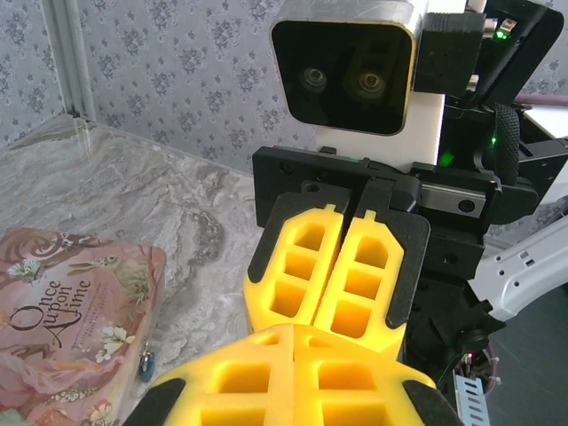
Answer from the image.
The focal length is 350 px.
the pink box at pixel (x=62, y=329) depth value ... 33.5 cm
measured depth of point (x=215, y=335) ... 45.4 cm
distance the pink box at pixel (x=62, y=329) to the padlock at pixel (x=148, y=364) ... 9.3 cm
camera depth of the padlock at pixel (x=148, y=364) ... 37.2 cm
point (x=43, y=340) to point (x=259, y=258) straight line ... 32.0 cm
